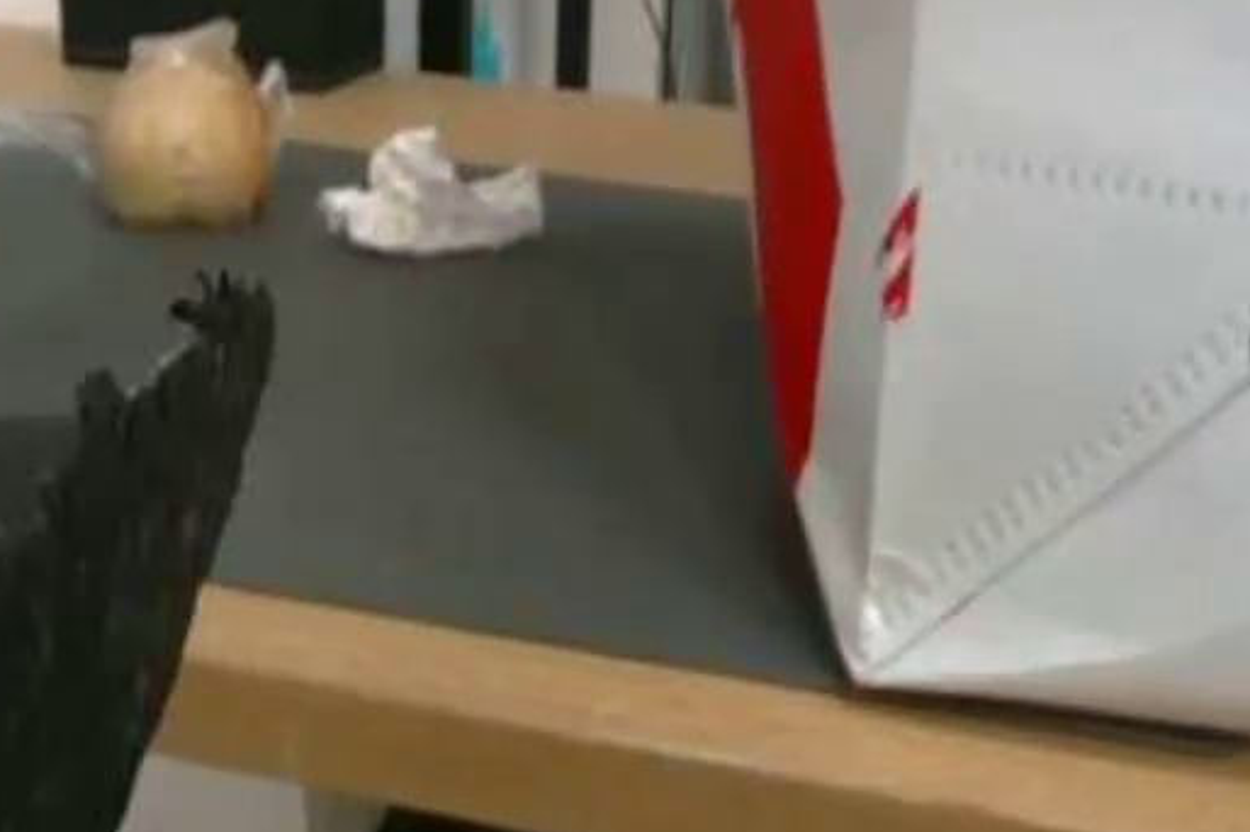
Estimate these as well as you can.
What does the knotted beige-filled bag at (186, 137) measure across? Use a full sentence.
The width across the knotted beige-filled bag at (186, 137) works out to 0.082 metres.
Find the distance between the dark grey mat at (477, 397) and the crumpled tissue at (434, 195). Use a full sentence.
The 3D distance between the dark grey mat at (477, 397) and the crumpled tissue at (434, 195) comes to 0.145 metres.
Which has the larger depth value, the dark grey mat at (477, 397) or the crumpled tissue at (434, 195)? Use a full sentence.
Between the dark grey mat at (477, 397) and the crumpled tissue at (434, 195), the more distant from the lens is the crumpled tissue.
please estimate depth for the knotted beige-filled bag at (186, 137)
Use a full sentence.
The camera sees the knotted beige-filled bag at (186, 137) at a depth of 0.536 metres.
